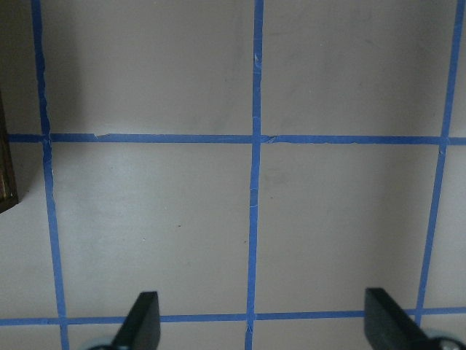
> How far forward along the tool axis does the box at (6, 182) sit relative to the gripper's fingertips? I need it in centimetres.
23.5 centimetres.
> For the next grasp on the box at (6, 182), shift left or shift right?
Left.
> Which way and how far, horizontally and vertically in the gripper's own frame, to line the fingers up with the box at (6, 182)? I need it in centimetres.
Left: 27.8 centimetres; up: 2.3 centimetres.
